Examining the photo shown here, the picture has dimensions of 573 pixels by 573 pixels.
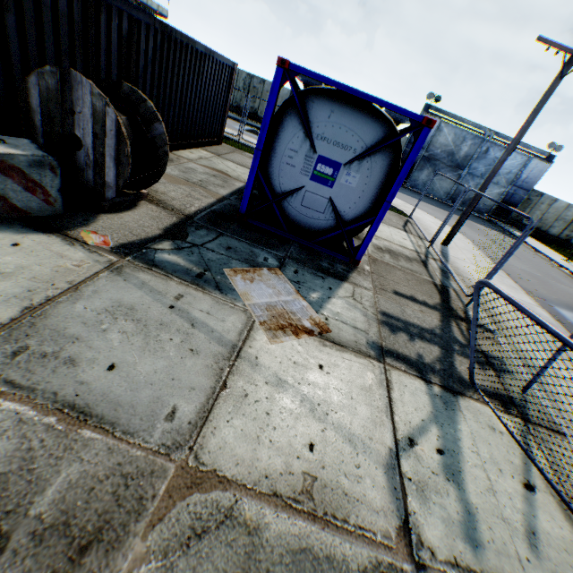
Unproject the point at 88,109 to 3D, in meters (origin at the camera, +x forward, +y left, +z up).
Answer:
(4.05, 2.80, 2.50)

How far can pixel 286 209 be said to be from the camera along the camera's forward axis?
249 inches

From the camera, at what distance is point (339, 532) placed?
2145 mm

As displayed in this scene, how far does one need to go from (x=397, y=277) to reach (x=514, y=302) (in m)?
4.06

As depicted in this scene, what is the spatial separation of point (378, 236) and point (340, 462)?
24.8 ft

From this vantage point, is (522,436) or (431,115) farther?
(431,115)

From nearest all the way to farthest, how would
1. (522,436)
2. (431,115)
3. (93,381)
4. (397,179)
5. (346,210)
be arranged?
(93,381) < (522,436) < (397,179) < (346,210) < (431,115)

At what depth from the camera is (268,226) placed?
6453mm

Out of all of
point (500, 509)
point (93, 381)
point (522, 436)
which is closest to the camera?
point (93, 381)

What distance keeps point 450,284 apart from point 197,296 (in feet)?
22.1

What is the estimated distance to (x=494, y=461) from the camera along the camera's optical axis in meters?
3.19

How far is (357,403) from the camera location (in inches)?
127

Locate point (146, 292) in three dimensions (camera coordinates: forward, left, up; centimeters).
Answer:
(355, 173, -7)

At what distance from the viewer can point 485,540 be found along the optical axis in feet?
8.05

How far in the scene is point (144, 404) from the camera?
2.44m

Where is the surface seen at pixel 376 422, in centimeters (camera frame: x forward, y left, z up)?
(309, -97, -146)

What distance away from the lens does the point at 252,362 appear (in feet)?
10.5

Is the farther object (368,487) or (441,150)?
(441,150)

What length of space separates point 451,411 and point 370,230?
3.71 m

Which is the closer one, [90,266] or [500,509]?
[500,509]

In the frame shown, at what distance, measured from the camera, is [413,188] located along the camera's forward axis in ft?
87.8

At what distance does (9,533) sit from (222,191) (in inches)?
283

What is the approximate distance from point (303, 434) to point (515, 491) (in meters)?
2.33
